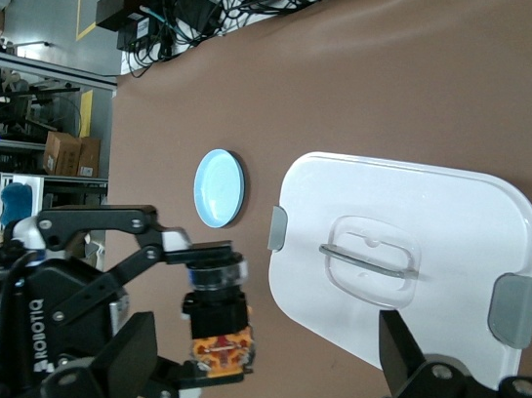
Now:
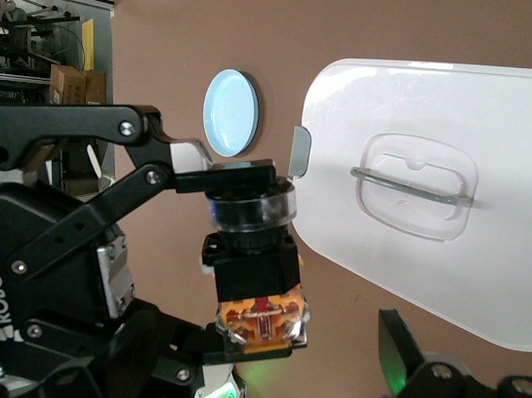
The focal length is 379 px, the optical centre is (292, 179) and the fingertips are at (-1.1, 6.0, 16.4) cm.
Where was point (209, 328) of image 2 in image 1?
[185, 364]
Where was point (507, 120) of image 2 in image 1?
[440, 209]
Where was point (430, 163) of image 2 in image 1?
[384, 241]
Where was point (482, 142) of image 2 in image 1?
[423, 226]
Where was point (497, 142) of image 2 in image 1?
[434, 226]
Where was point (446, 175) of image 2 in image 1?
[397, 251]
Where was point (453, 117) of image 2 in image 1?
[400, 204]
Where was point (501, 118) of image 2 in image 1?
[435, 207]
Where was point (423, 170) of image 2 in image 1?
[378, 247]
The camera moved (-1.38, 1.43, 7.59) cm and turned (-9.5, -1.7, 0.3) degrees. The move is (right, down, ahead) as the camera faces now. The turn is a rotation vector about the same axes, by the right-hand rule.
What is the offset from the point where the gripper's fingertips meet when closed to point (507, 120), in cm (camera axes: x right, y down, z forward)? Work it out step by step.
Match in image 1: (440, 209)
Lens distortion: small
Without the rotation = (440, 209) rotated by (9.5, 1.7, -0.3) degrees = (453, 145)
Disparity in x = 453 - 507 = -54 px
Pixels from centre = 453 - 292 = 161 px
Depth = (focal length * move right - pixels from centre * move ahead) / disparity = (379 * (-1.38) - 161 * 7.59) / (-54) = (-523.02 - 1221.99) / (-54) = -1745.01 / (-54) = 32.3 cm
Right of the camera = (x - centre x) * depth / focal length = (507 - 292) * 32.3 / 379 = 18.3 cm
Down from the camera = (y - centre y) * depth / focal length = (120 - 179) * 32.3 / 379 = -5.0 cm
Offset = (right, down, depth) - fingertips = (18.3, -5.0, 32.3) - (-1.1, 6.0, 16.4) = (19.4, -11.0, 15.9) cm
Between the fingers? no
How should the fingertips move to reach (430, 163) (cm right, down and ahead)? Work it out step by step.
Match in image 1: (384, 241)
Lens distortion: small
Without the rotation = (384, 241) rotated by (9.5, 1.7, -0.3) degrees = (395, 177)
Disparity in x = 395 - 430 = -35 px
Pixels from centre = 395 - 292 = 103 px
Depth = (focal length * move right - pixels from centre * move ahead) / disparity = (379 * (-1.38) - 103 * 7.59) / (-35) = (-523.02 - 781.77) / (-35) = -1304.79 / (-35) = 37.3 cm
Right of the camera = (x - centre x) * depth / focal length = (430 - 292) * 37.3 / 379 = 13.6 cm
Down from the camera = (y - centre y) * depth / focal length = (163 - 179) * 37.3 / 379 = -1.6 cm
Offset = (right, down, depth) - fingertips = (13.6, -1.6, 37.3) - (-1.1, 6.0, 16.4) = (14.7, -7.6, 20.9) cm
Between the fingers? no
